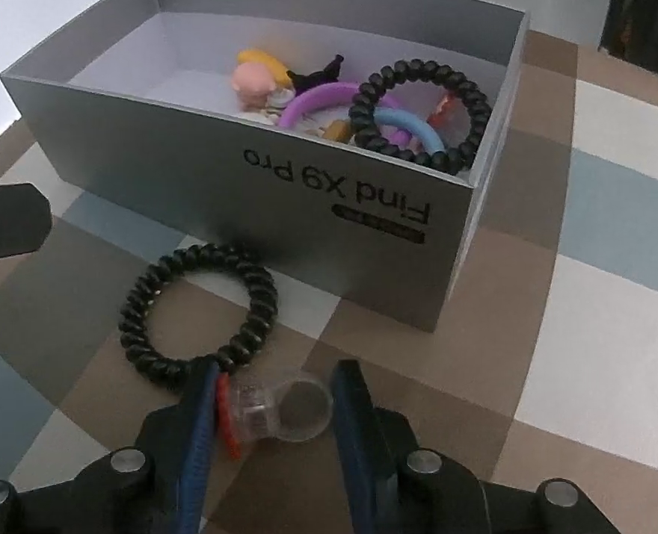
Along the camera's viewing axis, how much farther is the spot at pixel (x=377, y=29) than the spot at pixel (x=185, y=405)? ~0.069 m.
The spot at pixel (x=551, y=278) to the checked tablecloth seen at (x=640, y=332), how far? ~0.038 m.
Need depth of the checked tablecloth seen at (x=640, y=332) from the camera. ~0.128 m.
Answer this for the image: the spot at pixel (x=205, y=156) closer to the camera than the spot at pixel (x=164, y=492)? No.
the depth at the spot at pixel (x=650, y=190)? ~0.161 m.
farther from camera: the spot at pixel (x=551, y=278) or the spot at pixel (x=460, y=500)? The spot at pixel (x=551, y=278).
